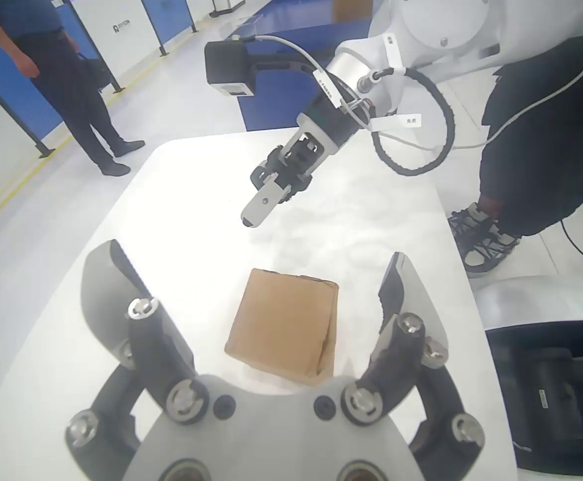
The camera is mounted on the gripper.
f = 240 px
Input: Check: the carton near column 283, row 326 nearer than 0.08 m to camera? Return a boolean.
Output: False
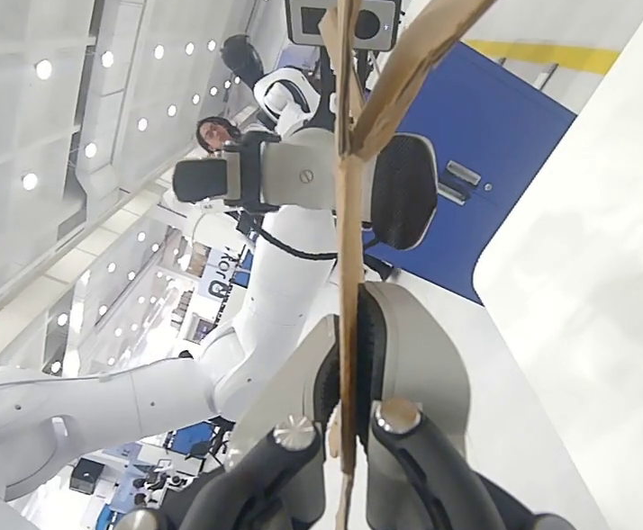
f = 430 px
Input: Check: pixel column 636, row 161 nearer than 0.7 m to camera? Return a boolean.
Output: True
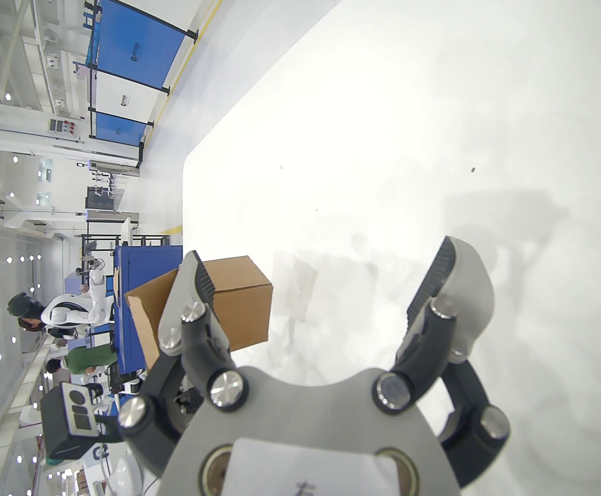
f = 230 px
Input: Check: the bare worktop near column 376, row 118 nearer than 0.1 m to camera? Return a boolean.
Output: False
